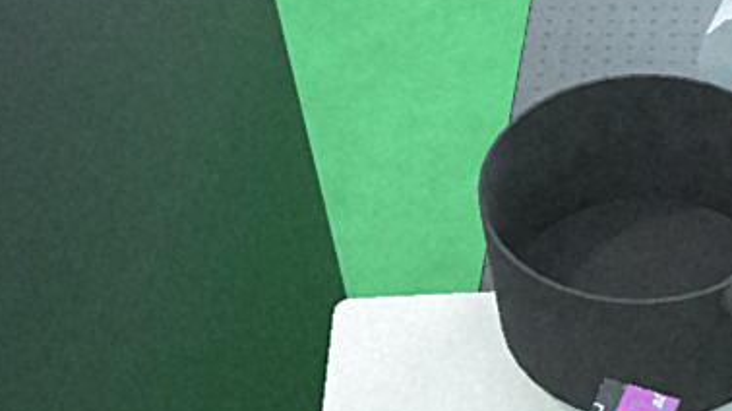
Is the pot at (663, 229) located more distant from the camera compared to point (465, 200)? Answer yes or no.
no
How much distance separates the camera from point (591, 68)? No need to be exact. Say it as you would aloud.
one hundred eighteen centimetres
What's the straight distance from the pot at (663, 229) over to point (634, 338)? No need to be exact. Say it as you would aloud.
eighteen centimetres
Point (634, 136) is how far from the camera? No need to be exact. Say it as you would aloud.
one hundred two centimetres
